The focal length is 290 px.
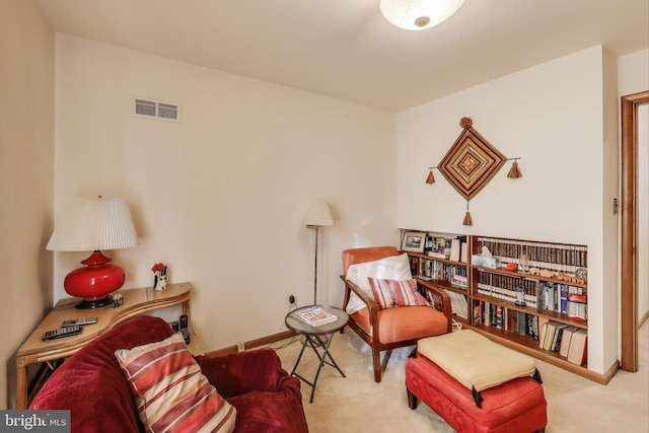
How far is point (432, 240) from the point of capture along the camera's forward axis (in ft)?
11.3

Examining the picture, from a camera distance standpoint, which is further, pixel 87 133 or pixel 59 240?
pixel 87 133

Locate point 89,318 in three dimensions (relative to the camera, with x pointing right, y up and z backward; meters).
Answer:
(-1.33, -0.58, -1.65)

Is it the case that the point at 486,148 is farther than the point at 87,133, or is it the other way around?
the point at 486,148

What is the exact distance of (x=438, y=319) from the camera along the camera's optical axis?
7.68 ft

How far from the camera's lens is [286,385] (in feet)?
4.74

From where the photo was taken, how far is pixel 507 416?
146 centimetres

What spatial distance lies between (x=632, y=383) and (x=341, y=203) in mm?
2734

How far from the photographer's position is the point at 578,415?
6.06 feet

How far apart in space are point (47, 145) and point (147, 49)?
0.98m

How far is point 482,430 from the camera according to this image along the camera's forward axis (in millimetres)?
1432

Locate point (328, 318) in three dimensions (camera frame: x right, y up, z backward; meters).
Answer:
(0.03, -0.76, -2.15)

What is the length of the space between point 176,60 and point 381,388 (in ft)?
9.85

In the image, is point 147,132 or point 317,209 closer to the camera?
point 147,132

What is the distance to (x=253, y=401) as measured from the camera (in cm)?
133

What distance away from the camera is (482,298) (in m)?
2.88

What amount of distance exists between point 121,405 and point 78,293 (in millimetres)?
1201

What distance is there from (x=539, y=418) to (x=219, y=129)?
2.93m

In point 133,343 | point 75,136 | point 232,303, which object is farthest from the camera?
point 232,303

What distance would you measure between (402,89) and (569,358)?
109 inches

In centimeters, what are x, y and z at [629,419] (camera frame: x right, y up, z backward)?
(191, -127, -181)

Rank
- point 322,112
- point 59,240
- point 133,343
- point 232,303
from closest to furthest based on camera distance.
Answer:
point 133,343, point 59,240, point 232,303, point 322,112

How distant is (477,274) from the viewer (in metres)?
3.00
